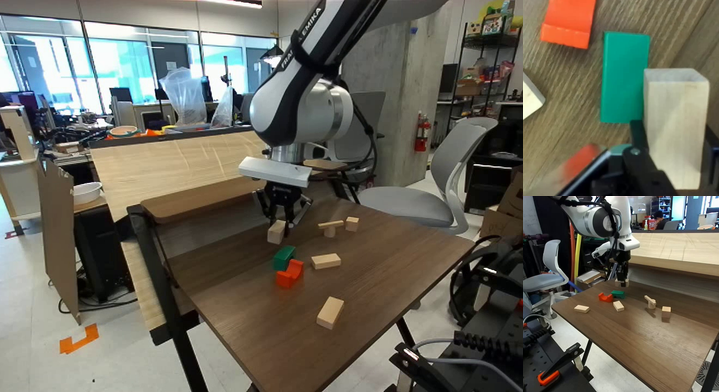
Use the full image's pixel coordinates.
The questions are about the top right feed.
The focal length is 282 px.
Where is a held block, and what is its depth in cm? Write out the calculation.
Pixel: (676, 118)
Opposite edges: (645, 128), (705, 128)
Span in the image = 705 - 645 = 60 px
Physical span ≈ 3.2 cm
Depth = focal length · physical span / span in the image = 282 · 3.2 / 60 = 15.0 cm
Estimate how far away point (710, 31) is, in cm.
21.2
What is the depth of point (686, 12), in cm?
20.6
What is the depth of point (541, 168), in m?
0.233
